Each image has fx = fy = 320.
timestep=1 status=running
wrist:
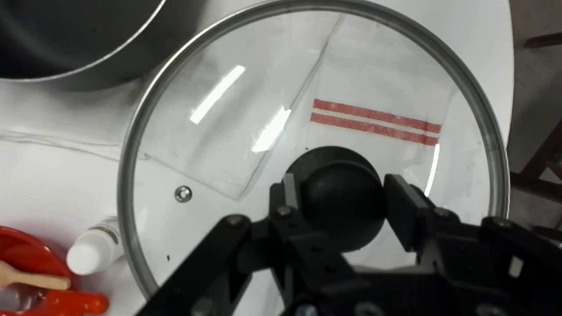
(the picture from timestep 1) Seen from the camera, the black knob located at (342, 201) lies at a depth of 160 millimetres.
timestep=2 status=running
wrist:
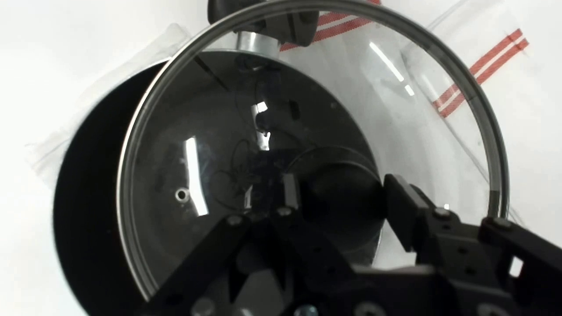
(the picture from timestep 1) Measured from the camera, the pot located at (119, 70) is 257 millimetres away.
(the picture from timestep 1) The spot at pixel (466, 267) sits 90 millimetres from the camera.
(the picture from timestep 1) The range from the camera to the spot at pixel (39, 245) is 311 millimetres.
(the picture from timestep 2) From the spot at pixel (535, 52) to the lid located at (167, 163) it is 444 millimetres.
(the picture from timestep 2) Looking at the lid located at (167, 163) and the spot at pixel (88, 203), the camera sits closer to the lid located at (167, 163).
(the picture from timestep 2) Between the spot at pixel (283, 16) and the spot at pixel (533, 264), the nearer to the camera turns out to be the spot at pixel (533, 264).
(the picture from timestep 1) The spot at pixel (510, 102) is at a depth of 352 millimetres.
